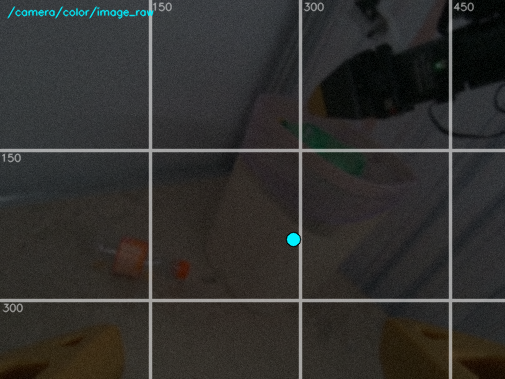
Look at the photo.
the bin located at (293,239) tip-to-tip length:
14.5 inches.
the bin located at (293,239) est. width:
9.3 inches.
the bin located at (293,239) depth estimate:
19.4 inches.
